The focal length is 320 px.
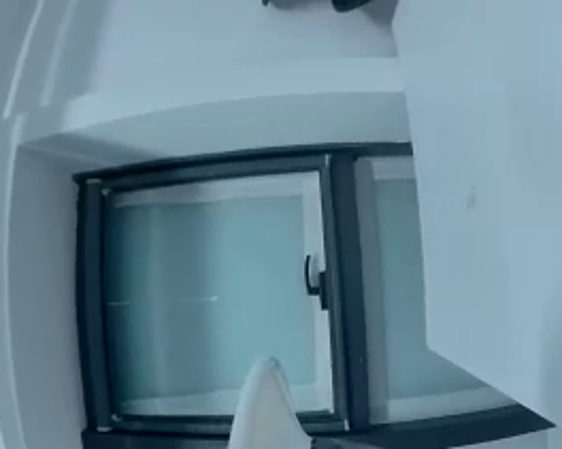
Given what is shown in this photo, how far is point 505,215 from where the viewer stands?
0.34 m

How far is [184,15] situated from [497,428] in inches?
60.78

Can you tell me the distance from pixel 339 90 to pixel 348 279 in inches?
19.90

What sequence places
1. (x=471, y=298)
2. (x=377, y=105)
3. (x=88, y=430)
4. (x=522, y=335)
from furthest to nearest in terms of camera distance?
(x=88, y=430)
(x=377, y=105)
(x=471, y=298)
(x=522, y=335)

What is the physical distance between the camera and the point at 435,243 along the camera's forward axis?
1.882 feet

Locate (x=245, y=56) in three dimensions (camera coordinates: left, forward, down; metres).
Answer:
(0.092, 0.808, -0.432)

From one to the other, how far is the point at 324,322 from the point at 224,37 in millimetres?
859

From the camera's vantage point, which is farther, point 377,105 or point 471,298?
point 377,105

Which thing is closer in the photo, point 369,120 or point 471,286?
point 471,286

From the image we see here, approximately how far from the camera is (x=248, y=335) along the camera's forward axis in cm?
95.8

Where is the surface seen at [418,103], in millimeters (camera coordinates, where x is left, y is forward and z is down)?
(-276, 631, -258)

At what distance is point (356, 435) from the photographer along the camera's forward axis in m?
0.78

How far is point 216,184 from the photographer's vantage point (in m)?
1.06

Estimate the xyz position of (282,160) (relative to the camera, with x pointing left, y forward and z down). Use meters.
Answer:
(-0.002, 0.993, -0.195)

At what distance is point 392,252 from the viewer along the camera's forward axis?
971 mm

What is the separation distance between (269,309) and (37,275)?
710mm

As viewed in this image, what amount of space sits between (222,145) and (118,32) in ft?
1.57

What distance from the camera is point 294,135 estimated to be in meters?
0.91

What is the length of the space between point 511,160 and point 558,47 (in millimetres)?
136

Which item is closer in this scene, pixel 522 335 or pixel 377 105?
pixel 522 335

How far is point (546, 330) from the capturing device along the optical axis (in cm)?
25.4

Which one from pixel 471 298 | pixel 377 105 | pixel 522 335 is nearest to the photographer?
pixel 522 335

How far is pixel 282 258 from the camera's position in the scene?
3.276ft
